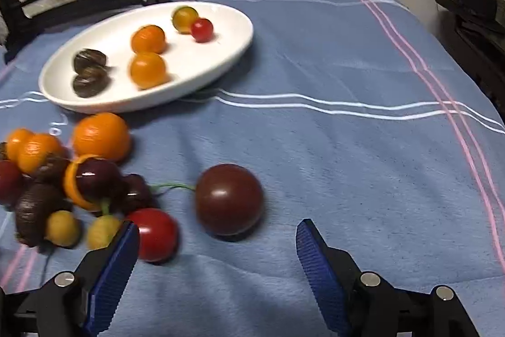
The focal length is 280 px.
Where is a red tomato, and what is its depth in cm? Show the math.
Location: (158, 229)
Endpoints: (146, 208), (164, 260)
Apparent size = √((164 - 146)² + (260 - 208)²) = 55 px
Actual size ≈ 3.0 cm
Depth = focal length × actual size / apparent size = 280 × 3.0 / 55 = 15.3 cm
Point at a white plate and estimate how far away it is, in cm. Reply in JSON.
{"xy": [108, 33], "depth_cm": 36.4}
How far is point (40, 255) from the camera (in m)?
0.157
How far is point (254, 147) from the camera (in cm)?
20.5
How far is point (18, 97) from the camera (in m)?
0.316
